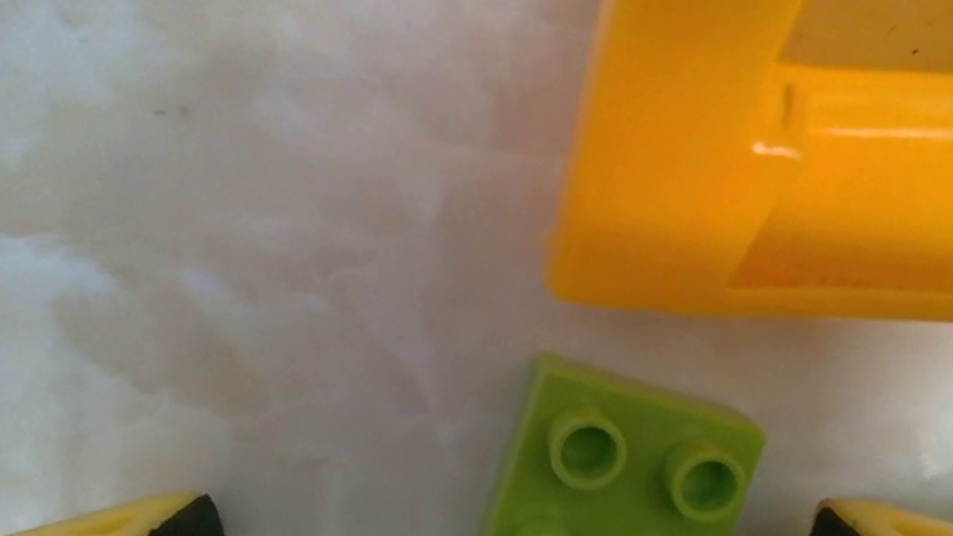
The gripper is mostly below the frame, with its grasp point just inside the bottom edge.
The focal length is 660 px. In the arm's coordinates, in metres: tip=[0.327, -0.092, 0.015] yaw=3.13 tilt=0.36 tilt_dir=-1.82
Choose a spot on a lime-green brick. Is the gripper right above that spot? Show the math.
Lime-green brick: at (626, 503)
Going straight down, the gripper lands at: (512, 529)
Offset right in the picture ≈ 0.014 m
Offset up in the picture ≈ 0.007 m
Picture right, in the arm's axes = (cos(yaw), sin(yaw)) = (cos(3.13), sin(3.13)) = (-1.000, 0.012)
Picture up, in the arm's axes = (-sin(yaw), cos(yaw)) = (-0.012, -1.000)
Move = offset right × picture right + offset up × picture up = 0.014 × (-1.000, 0.012) + 0.007 × (-0.012, -1.000) = (-0.014, -0.007) m
Goal = tip + move = (0.327, -0.092) + (-0.014, -0.007) = (0.313, -0.099) m
Distance to move = √((-0.014)² + (-0.007)²) = 0.016 m
Lined up (within 0.02 m)? 0.016 < 0.02, so yes
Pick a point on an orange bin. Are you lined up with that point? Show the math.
Orange bin: at (688, 133)
Going straight down, the gripper lands at: (512, 529)
Offset right in the picture ≈ 0.007 m
Offset up in the picture ≈ 0.049 m
Picture right, in the arm's axes = (cos(yaw), sin(yaw)) = (cos(3.13), sin(3.13)) = (-1.000, 0.012)
Picture up, in the arm's axes = (-sin(yaw), cos(yaw)) = (-0.012, -1.000)
Move = offset right × picture right + offset up × picture up = 0.007 × (-1.000, 0.012) + 0.049 × (-0.012, -1.000) = (-0.008, -0.049) m
Goal = tip + move = (0.327, -0.092) + (-0.008, -0.049) = (0.319, -0.141) m
Distance to move = √((-0.008)² + (-0.049)²) = 0.050 m
Lined up (within 0.02 m)? 0.050 ≥ 0.02, so no
